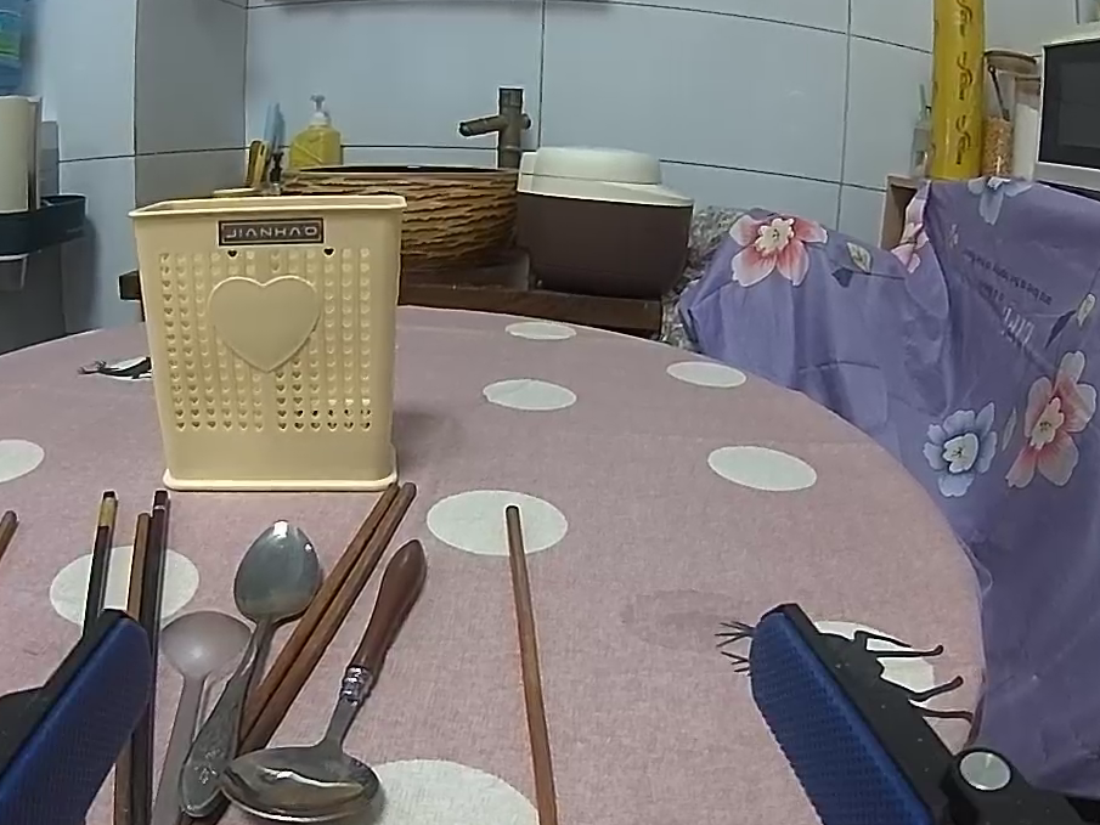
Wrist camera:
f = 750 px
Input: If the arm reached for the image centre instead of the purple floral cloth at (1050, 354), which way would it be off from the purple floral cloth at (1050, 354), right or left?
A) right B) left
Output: B
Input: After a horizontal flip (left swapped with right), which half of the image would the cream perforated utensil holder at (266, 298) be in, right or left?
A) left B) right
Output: B
